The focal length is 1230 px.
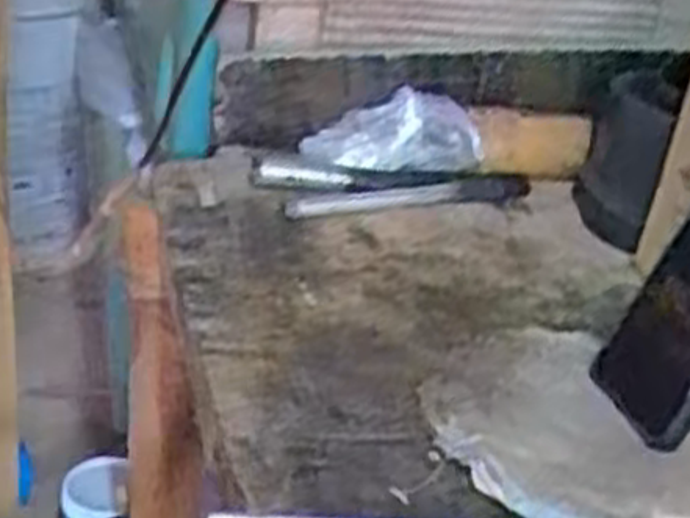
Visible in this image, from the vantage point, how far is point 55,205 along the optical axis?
1663mm

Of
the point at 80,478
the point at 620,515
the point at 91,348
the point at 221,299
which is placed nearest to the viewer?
the point at 620,515

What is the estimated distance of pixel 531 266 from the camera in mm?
789

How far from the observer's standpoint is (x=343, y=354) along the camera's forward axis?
0.683 meters

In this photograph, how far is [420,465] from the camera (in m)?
0.602

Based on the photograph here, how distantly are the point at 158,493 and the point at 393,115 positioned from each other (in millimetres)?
339

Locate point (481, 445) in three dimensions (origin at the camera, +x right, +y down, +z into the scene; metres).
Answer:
(0.066, 0.091, 0.605)

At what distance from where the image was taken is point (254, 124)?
85.7 cm

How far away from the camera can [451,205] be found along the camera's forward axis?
830mm

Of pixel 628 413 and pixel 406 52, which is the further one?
pixel 406 52

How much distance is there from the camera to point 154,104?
1.082 m

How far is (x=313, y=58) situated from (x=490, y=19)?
13.0 cm

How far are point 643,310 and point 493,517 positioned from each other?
146 millimetres

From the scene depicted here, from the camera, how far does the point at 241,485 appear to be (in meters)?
0.593

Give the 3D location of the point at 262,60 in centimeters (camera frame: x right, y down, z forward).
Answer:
(-5.7, -13.7, 84.7)

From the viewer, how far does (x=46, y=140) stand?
152.5 cm

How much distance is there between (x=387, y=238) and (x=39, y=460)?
707 millimetres

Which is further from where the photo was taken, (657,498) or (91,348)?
(91,348)

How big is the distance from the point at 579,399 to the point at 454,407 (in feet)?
0.217

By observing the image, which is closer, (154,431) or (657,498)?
(657,498)

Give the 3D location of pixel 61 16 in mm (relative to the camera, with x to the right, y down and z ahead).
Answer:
(-353, -302, 1525)

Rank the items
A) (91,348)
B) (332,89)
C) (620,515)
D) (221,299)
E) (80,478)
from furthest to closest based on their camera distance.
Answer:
(91,348) > (80,478) > (332,89) > (221,299) > (620,515)

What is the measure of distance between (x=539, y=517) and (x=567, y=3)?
17.52 inches
